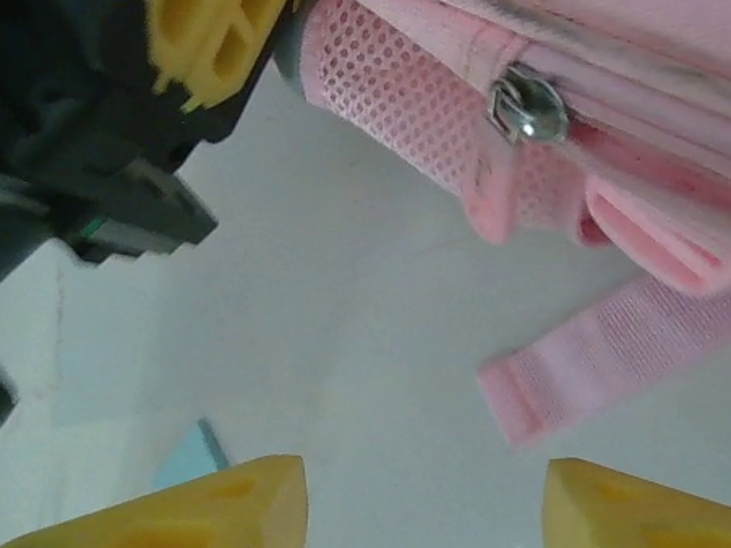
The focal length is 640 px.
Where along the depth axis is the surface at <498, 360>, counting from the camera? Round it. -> That's 8 in.
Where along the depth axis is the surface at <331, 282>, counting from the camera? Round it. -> That's 10 in.
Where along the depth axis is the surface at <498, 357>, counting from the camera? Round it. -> That's 8 in.
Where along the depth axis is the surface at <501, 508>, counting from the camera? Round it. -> That's 8 in.
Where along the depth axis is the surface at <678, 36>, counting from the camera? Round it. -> That's 3 in.
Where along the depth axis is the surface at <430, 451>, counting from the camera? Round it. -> That's 8 in.
